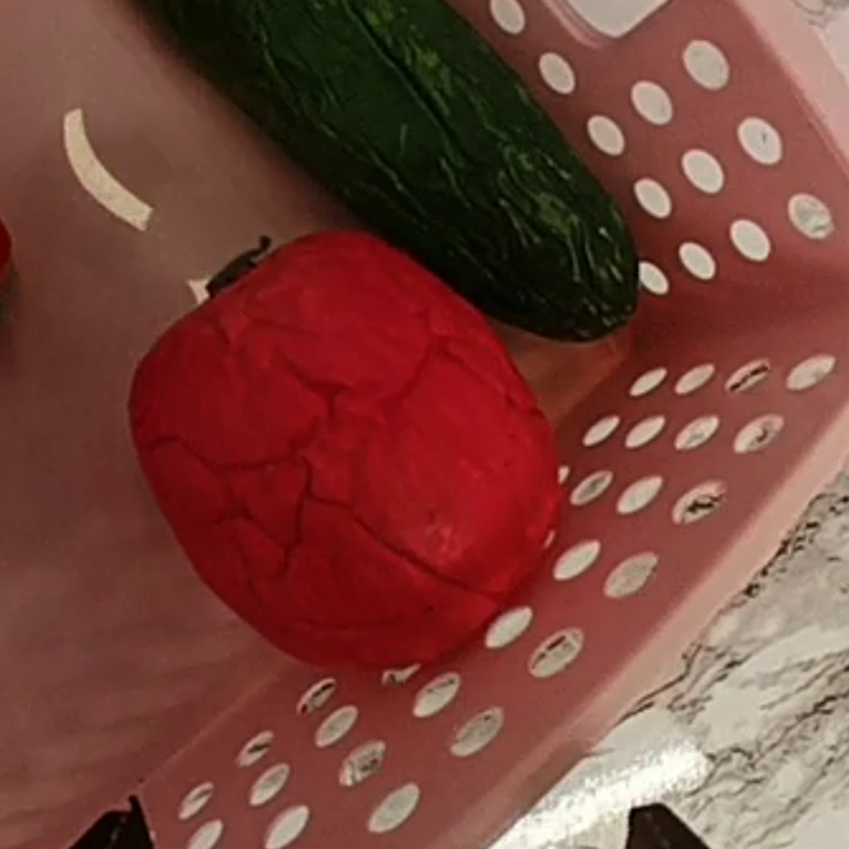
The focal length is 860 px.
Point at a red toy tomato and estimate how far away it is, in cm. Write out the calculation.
Pixel: (348, 454)
Endpoints: (226, 287), (475, 632)
Span in pixels = sqrt((475 - 226)^2 + (632 - 287)^2) = 425 px
Physical span ≈ 5.9 cm
Depth = focal length * physical span / span in pixels = 860 * 5.9 / 425 = 11.9 cm
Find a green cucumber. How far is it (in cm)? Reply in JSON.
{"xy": [302, 19], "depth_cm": 13.6}
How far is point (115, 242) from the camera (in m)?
0.161
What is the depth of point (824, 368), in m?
0.118
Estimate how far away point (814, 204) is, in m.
0.119
